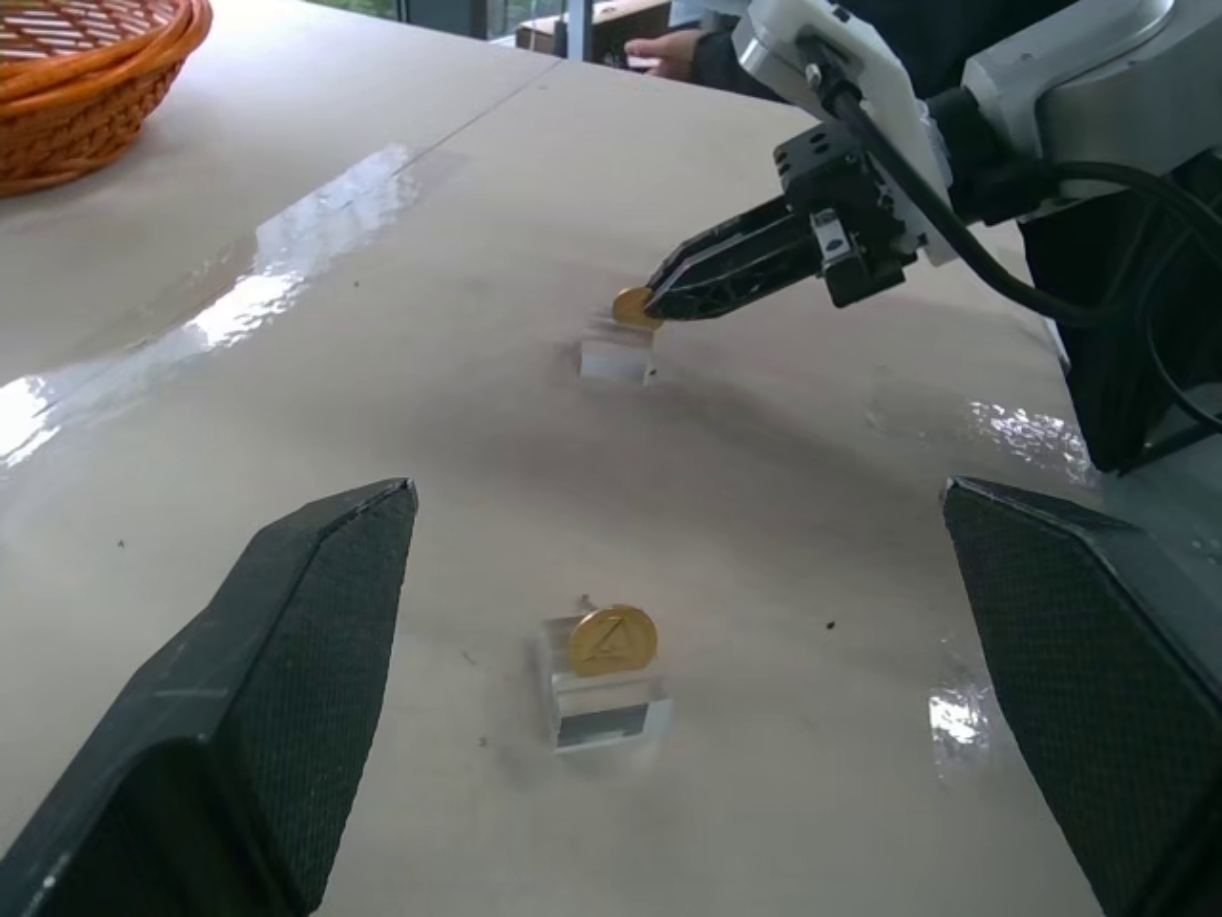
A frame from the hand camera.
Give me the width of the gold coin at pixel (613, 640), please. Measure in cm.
About 2.2 cm.
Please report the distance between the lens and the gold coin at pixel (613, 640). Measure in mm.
About 196 mm.
